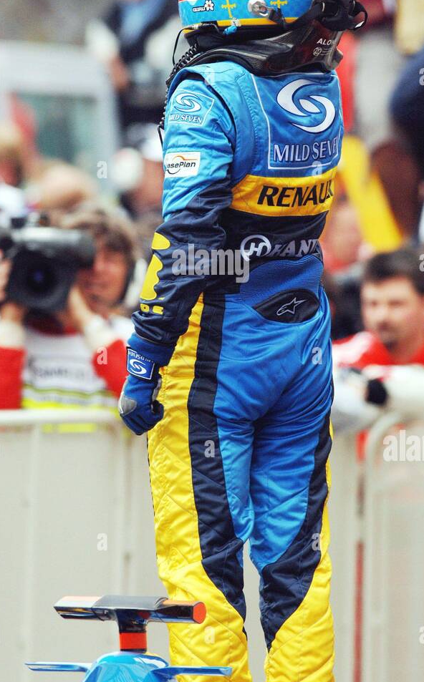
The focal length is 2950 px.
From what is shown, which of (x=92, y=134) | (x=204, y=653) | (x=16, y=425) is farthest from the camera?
(x=92, y=134)

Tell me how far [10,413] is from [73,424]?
0.79 ft

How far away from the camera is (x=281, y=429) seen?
265 inches

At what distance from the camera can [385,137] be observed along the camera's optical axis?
1442cm

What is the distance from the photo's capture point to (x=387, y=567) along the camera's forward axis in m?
8.38

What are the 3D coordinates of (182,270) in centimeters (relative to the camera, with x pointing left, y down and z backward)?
(6, -15, -614)

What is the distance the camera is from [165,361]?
20.5 feet

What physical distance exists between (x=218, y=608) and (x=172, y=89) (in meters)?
1.16

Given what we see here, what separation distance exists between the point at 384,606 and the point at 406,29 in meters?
6.14

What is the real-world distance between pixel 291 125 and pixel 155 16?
11.3 meters

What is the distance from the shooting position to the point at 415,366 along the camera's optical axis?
9.55 meters

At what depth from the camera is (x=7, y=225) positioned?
8.53 meters

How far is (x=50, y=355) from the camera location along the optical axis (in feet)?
28.2

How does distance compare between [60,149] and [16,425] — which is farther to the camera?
[60,149]

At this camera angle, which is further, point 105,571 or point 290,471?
point 105,571

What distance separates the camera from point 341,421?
8106 mm

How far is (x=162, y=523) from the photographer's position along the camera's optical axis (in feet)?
21.5

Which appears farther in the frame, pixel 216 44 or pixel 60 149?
pixel 60 149

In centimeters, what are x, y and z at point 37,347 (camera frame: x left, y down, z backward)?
(51, 2, -856)

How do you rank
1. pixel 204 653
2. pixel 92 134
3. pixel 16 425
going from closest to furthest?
pixel 204 653 → pixel 16 425 → pixel 92 134

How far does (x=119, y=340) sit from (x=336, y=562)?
2.90 ft

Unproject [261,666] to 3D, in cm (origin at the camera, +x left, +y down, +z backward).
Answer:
(-14, 91, -823)

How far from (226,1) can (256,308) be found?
69 cm
